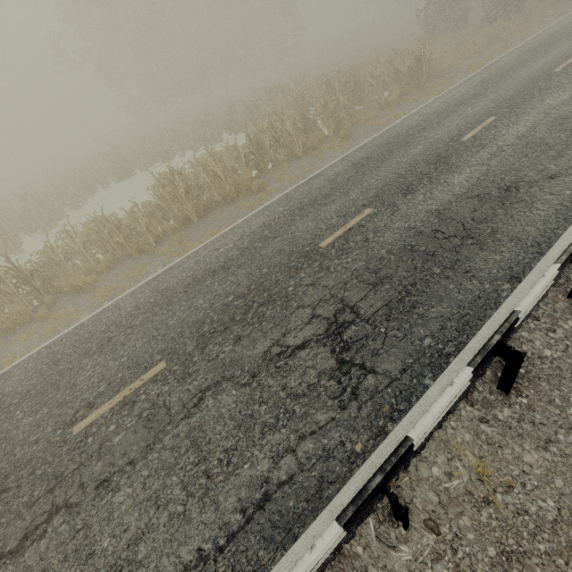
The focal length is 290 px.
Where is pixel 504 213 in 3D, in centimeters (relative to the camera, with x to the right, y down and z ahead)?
(439, -146, 575)

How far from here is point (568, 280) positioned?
14.7 feet

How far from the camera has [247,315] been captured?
569 centimetres

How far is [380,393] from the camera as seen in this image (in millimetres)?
3908

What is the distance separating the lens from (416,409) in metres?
3.66

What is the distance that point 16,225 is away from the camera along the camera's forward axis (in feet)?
59.1

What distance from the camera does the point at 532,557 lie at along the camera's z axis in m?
2.63

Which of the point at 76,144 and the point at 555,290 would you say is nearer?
the point at 555,290

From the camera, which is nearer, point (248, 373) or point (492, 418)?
point (492, 418)

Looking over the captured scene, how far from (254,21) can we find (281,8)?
380 centimetres

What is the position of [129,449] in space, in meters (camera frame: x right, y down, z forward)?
(-2.37, 2.46, 4.31)

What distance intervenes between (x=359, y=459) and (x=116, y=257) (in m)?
10.2

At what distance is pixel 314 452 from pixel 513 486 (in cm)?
212

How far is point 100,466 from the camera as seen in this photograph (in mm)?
4234

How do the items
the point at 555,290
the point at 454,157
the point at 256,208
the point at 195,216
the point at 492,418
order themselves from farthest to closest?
the point at 195,216 → the point at 256,208 → the point at 454,157 → the point at 555,290 → the point at 492,418

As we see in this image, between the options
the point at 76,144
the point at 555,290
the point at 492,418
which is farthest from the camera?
the point at 76,144

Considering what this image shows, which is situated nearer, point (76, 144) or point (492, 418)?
point (492, 418)

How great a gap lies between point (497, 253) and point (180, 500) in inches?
245

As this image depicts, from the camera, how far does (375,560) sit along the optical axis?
9.46 feet

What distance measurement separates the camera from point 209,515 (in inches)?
135
